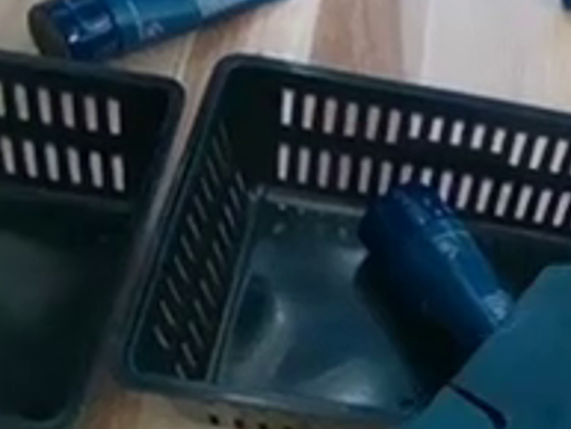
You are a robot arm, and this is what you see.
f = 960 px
1. Given the surface at [161, 149] and the surface at [344, 208], return the one farther from the camera.
the surface at [344, 208]
2. How much distance separates the camera from the surface at [84, 276]?
around 12.6 inches
3. Find the depth of the surface at [321, 297].
around 12.5 inches
4. depth from camera for the surface at [34, 69]
around 11.8 inches
5. how far away is the surface at [128, 217] from the camera in this shot
around 13.1 inches
